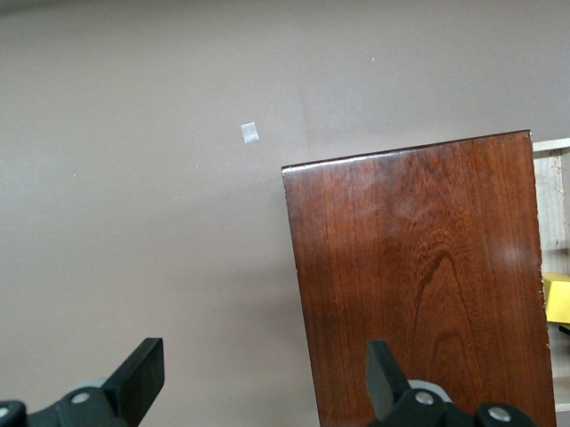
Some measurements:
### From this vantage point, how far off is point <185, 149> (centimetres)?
roughly 57.0 cm

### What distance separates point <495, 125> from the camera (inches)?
roughly 21.2 in

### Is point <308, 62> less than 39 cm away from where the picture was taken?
no

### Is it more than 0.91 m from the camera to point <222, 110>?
no

